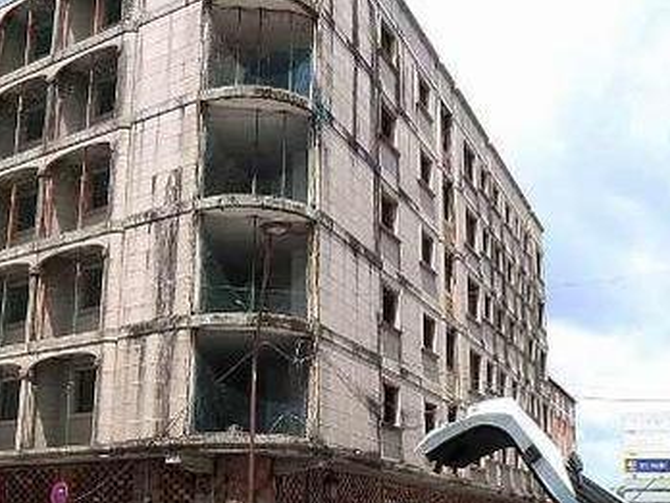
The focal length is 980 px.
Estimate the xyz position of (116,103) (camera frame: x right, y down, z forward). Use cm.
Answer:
(-694, -471, 3053)

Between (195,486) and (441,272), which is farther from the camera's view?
(441,272)

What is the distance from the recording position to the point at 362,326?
31.2 metres

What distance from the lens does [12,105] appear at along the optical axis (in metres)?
34.5

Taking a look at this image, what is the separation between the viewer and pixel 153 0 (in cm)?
3088

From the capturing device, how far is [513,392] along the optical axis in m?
52.3

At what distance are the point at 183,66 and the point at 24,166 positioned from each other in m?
7.08

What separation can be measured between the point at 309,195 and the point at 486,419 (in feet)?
81.0

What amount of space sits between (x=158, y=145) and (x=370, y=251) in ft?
26.3

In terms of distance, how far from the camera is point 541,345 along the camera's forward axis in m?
62.5

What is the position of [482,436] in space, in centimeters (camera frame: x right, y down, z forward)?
(62, 79, 426)

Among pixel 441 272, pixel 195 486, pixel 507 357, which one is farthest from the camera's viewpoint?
pixel 507 357

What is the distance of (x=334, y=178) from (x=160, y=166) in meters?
5.28

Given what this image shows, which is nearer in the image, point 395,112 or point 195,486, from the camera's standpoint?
point 195,486

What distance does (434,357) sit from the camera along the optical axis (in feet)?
126

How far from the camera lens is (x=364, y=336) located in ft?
103

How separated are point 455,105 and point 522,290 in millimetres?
15888

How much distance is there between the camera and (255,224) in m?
28.0

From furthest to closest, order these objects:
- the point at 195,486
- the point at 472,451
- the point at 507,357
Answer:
the point at 507,357 > the point at 195,486 > the point at 472,451

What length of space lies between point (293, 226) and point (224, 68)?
223 inches

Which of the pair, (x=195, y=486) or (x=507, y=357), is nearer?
(x=195, y=486)

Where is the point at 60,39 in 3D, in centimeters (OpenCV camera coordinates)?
(-961, -742, 3351)

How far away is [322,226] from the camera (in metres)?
28.6
